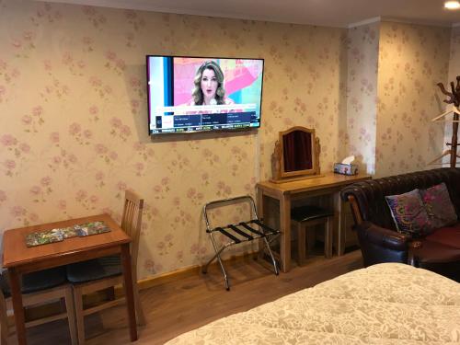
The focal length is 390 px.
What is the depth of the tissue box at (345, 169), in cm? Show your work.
Endpoints: (333, 168), (357, 170)
Actual size ≈ 25.2 cm
Size in pixels = √((357 - 333)² + (170 - 168)²) = 24 px
Depth = focal length · actual size / size in pixels = 390 · 25.2 / 24 = 409.5 cm
